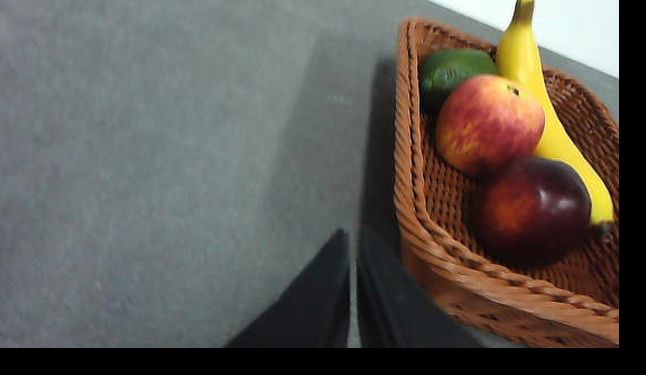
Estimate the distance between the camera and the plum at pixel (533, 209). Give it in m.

0.280

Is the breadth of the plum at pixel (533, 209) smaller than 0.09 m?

yes

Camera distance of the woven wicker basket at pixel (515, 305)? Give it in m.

0.220

